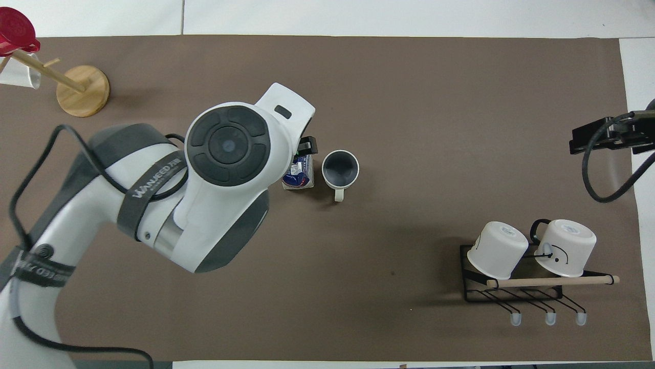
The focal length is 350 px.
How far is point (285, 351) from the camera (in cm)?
81.4
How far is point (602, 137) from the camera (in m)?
0.43
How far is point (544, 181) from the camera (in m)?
0.85
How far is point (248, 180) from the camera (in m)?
0.30
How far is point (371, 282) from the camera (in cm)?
83.3
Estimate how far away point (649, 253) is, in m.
0.84
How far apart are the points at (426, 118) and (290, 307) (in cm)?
56.4
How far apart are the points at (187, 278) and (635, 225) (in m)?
1.08
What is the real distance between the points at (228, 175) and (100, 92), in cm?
79.3
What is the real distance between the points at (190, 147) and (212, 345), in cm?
68.0
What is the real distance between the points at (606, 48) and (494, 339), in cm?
77.7
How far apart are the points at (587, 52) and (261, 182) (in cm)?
97.3
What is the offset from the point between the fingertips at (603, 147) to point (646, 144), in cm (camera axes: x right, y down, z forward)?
-1.9, 0.6, -9.1
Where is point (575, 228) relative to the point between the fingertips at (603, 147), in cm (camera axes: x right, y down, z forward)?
10.2, 14.5, 20.2
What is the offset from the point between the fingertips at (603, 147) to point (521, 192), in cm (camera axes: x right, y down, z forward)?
6.2, 7.4, 33.3
